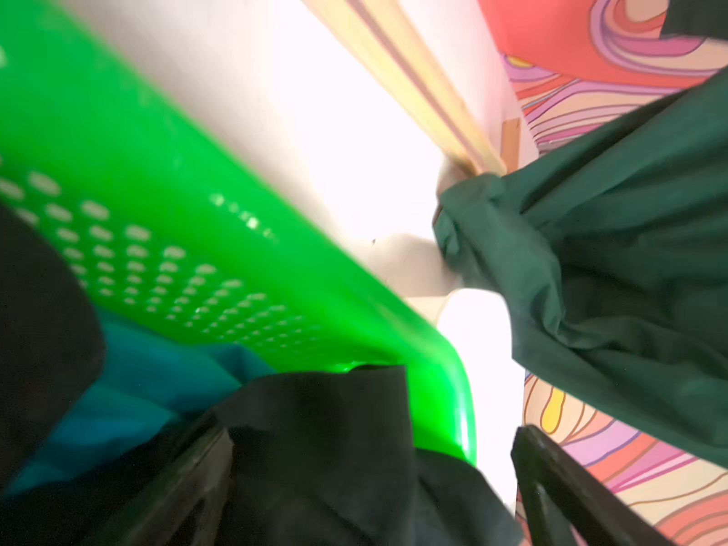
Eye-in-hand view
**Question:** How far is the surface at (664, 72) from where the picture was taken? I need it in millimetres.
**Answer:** 482 mm

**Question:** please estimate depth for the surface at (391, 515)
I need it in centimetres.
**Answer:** 9.5 cm

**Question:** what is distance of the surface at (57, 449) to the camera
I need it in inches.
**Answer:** 3.2 in

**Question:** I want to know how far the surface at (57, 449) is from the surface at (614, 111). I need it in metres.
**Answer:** 0.819 m

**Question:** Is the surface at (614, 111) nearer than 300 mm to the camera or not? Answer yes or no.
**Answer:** no

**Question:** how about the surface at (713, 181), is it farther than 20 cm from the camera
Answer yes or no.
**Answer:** yes

